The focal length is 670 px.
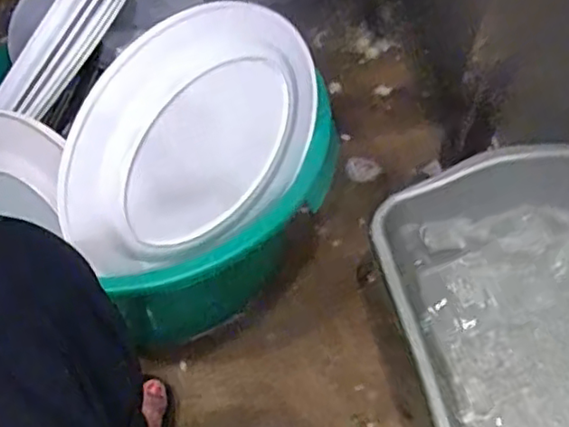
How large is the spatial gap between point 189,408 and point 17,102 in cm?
37.0

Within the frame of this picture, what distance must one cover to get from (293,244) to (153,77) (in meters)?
0.356

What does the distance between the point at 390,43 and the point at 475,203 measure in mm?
389

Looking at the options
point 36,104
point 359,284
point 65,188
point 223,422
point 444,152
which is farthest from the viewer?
point 444,152

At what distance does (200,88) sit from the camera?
59.3 centimetres

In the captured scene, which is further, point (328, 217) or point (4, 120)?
point (328, 217)

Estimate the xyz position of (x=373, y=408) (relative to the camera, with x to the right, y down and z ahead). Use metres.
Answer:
(0.092, 0.207, 0.731)

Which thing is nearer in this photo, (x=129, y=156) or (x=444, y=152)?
(x=129, y=156)

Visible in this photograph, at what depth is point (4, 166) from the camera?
624 mm

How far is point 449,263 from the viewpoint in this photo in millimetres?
793

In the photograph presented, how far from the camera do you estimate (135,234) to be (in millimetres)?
593

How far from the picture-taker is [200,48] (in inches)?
23.10

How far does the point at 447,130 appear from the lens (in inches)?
37.93

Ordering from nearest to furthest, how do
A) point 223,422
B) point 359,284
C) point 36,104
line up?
point 36,104
point 223,422
point 359,284

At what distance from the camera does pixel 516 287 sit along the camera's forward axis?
0.758 m

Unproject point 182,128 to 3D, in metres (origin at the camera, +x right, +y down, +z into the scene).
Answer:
(-0.092, -0.075, 0.591)

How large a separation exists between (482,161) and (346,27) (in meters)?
0.413

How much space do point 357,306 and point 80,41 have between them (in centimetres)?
43.6

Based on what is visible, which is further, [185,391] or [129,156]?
[185,391]

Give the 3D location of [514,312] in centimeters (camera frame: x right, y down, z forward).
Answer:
(23.9, 10.4, 74.5)

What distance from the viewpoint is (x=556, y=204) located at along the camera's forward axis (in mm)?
776

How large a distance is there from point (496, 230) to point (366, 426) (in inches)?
10.35

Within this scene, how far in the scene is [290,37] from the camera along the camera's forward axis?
63.9 centimetres
